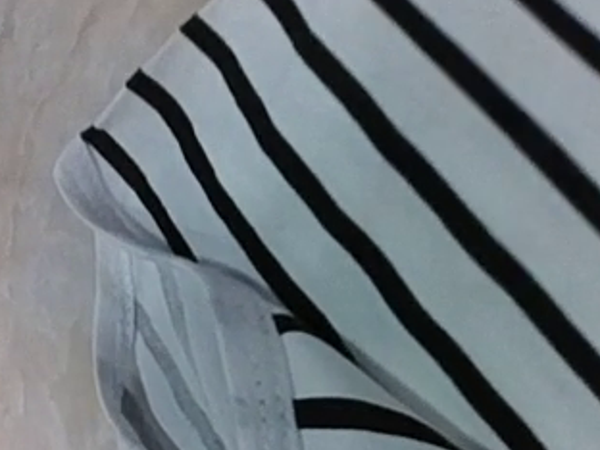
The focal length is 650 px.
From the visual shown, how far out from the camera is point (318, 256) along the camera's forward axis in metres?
0.133

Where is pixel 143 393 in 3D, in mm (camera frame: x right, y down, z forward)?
(-41, 42, 160)

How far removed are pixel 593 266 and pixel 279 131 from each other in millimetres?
73

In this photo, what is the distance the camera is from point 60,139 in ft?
0.634

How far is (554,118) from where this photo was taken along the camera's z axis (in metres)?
0.108

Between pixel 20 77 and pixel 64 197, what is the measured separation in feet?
0.211

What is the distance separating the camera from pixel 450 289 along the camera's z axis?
0.116 metres

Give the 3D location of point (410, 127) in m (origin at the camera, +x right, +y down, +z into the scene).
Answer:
(0.021, -0.019, 0.125)

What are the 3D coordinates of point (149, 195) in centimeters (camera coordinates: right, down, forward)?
(-3.9, -0.8, 16.5)

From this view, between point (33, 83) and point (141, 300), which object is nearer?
point (141, 300)

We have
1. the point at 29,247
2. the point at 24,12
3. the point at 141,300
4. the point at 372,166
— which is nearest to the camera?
the point at 372,166

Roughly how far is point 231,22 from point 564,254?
0.098m

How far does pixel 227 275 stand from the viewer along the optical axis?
0.135 meters

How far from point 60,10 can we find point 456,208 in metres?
0.157

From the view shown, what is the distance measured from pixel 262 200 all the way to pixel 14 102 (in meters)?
0.122

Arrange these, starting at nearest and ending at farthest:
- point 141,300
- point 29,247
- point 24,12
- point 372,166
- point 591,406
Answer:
point 591,406, point 372,166, point 141,300, point 29,247, point 24,12

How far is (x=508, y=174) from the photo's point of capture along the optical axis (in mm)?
112

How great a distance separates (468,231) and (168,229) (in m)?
0.077

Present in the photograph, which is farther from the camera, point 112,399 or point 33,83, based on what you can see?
point 33,83

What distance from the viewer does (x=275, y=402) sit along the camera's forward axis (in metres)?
0.112

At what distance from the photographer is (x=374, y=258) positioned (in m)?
0.126

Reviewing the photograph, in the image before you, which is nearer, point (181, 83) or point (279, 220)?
point (279, 220)

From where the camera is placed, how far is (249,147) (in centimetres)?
14.8
